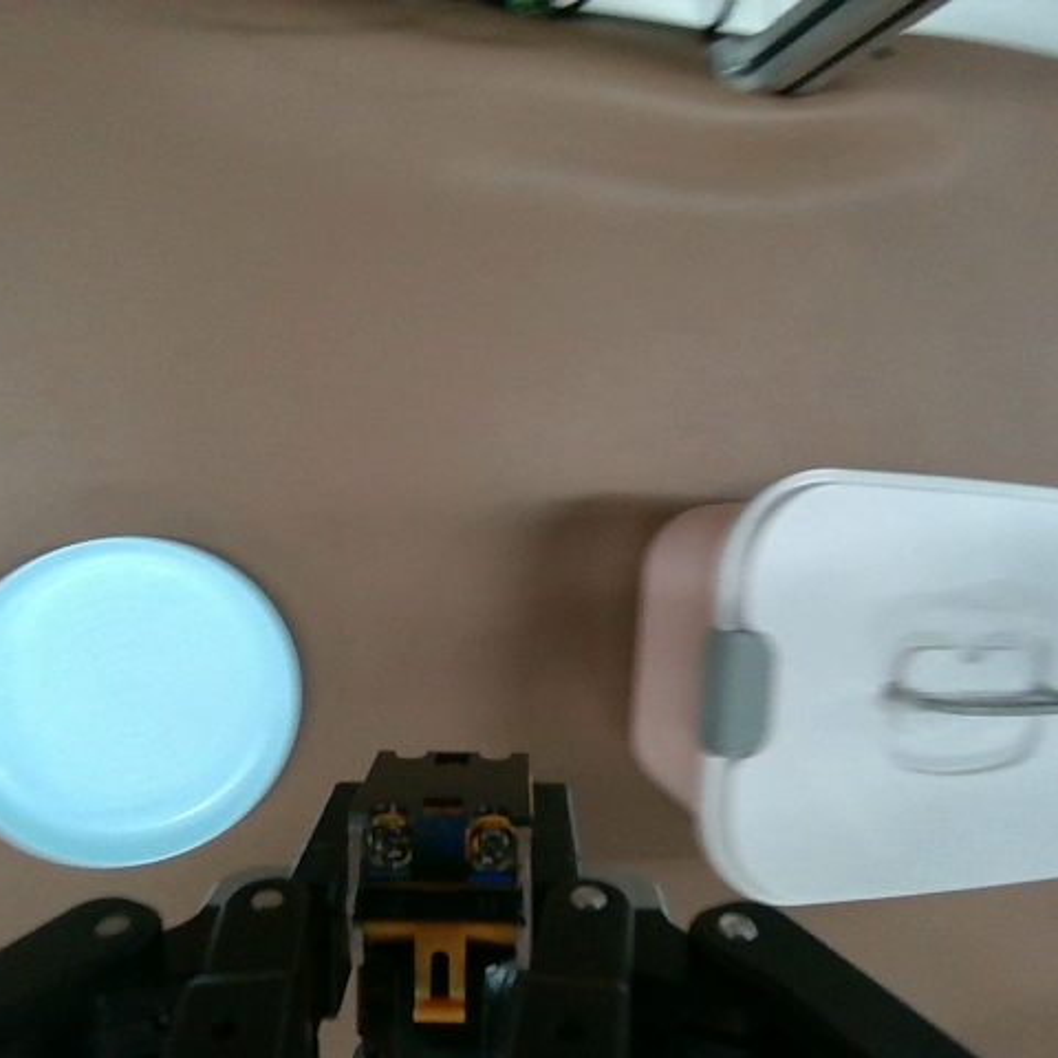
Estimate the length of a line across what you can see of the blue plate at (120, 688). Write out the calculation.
True size ~ 18.5 cm
Opposite edges: (115, 538), (115, 865)
Size in pixels = 865 - 538 = 327 px
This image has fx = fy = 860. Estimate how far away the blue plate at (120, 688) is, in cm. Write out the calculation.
Distance = focal length * true size / size in pixels = 860 * 18.5 / 327 = 48.7 cm
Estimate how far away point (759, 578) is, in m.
0.432
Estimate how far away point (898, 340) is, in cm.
63.8
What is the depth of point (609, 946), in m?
0.106
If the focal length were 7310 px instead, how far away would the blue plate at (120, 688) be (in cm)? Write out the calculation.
Distance = focal length * true size / size in pixels = 7310 * 18.5 / 327 = 413.6 cm
